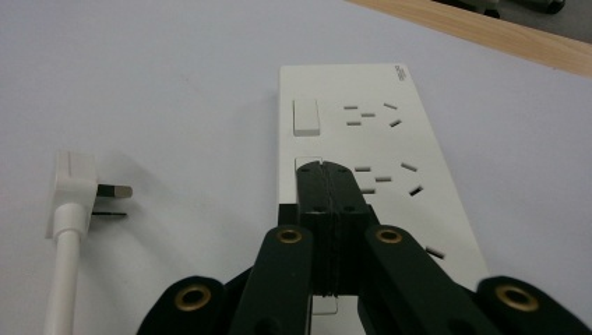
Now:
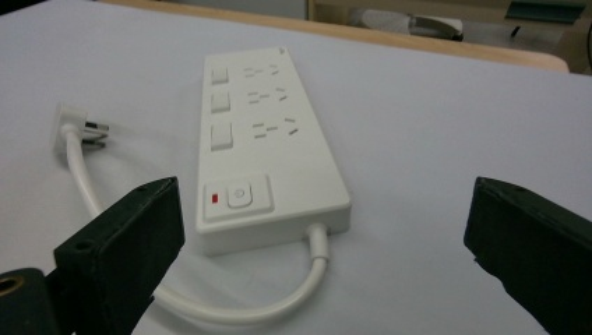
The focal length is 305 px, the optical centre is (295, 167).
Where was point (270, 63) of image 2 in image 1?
[384, 98]
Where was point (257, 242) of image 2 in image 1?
out of view
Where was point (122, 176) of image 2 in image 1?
[147, 288]
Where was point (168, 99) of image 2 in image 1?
[220, 129]
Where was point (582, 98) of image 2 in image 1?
out of view
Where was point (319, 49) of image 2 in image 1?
[441, 59]
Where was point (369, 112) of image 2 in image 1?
[540, 211]
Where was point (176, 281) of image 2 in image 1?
out of view
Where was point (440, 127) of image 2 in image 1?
out of view
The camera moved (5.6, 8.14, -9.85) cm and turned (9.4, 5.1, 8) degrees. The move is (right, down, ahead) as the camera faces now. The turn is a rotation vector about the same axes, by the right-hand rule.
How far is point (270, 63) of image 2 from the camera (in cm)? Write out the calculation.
In image 1: (384, 98)
Lens distortion: small
With the camera's turn undone = (384, 98) rotated by (-9.4, -5.1, -8) degrees = (347, 141)
Disparity in y = 141 - 63 = 78 px
Pixels from centre = 141 - 167 = -26 px
Depth = (focal length * move down - pixels from centre * move ahead) / disparity = (305 * 8.14 - (-26) * (-9.85)) / 78 = (2482.7 - 256.1) / 78 = 2226.6 / 78 = 28.5 cm
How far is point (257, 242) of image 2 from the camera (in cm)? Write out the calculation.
In image 1: out of view, so can't triangulate
Depth by eye ~ 17.0 cm
